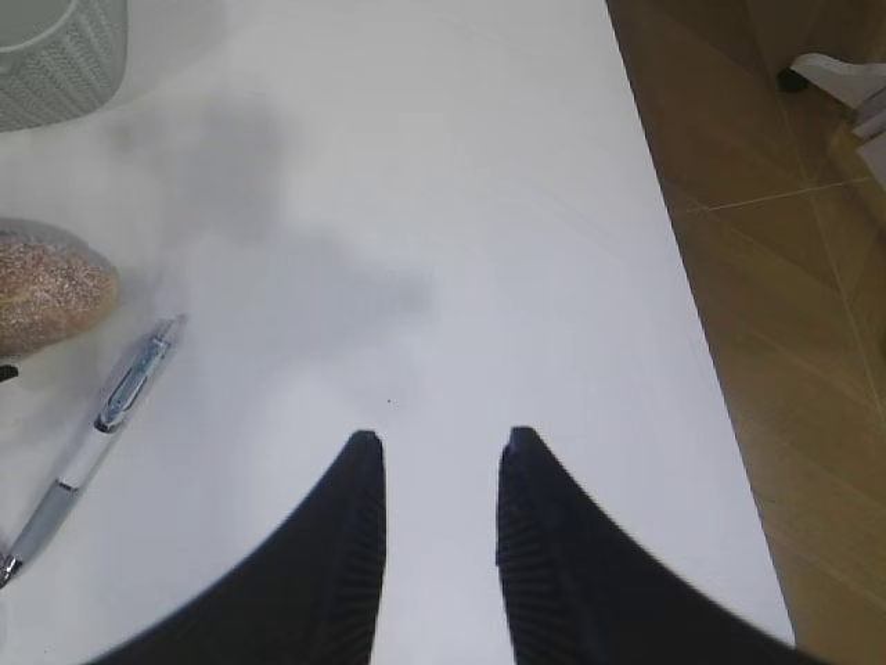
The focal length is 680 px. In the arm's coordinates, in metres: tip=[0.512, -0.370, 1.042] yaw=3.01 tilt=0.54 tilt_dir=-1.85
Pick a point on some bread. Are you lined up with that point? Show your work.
Bread: pixel (60, 287)
Spot straight below the gripper: (388, 400)
Gap right in the picture: about -0.156 m
Gap up in the picture: about 0.056 m
Picture right, in the arm's axes = (cos(yaw), sin(yaw)) = (cos(3.01), sin(3.01)) = (-0.991, 0.131)
Picture up, in the arm's axes = (-sin(yaw), cos(yaw)) = (-0.131, -0.991)
Move = gap right * picture right + gap up * picture up = -0.156 * (-0.991, 0.131) + 0.056 * (-0.131, -0.991) = (0.147, -0.076) m
New position = tip + move = (0.512, -0.370) + (0.147, -0.076) = (0.659, -0.446) m
Length of the move = sqrt(0.147^2 + (-0.076)^2) = 0.165 m
Lined up (within 0.02 m)? 0.165 >= 0.02, so no
